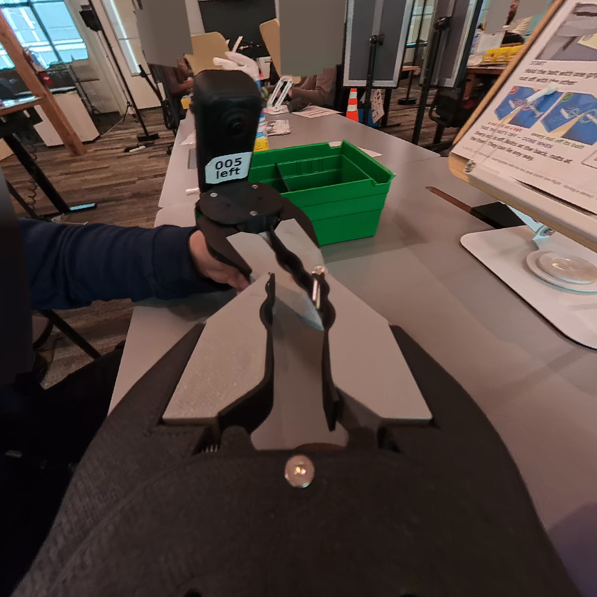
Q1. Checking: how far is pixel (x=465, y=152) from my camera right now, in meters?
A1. About 0.323 m.

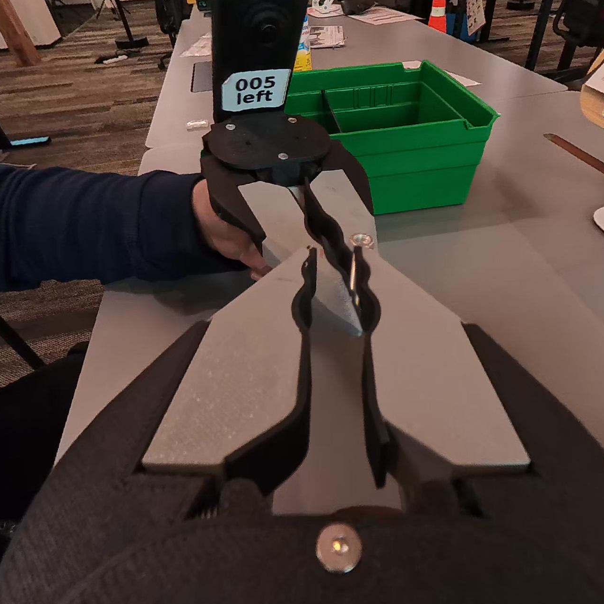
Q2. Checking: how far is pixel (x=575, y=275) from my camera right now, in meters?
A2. About 0.319 m.

